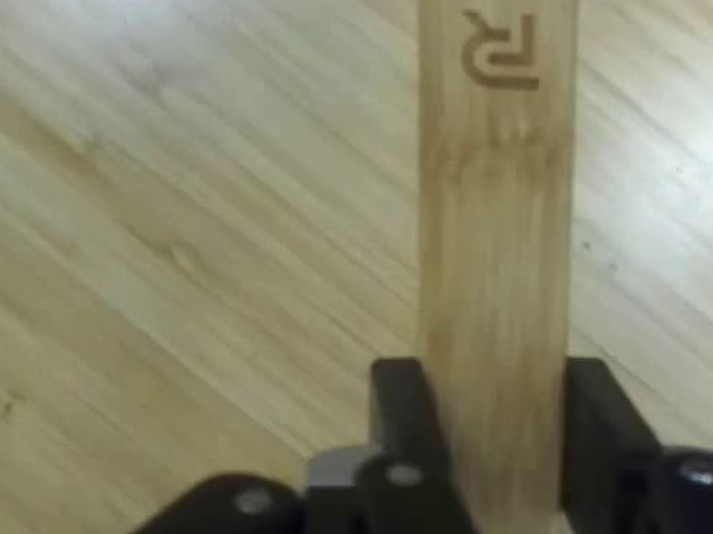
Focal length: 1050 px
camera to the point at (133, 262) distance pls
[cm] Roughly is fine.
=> approximately 24 cm
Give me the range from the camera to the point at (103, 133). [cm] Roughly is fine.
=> approximately 24 cm
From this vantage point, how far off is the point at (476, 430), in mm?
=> approximately 161 mm
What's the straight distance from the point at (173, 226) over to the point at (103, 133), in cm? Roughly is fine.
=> approximately 3 cm
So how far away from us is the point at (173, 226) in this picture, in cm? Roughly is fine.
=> approximately 24 cm
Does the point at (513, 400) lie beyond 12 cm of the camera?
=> yes
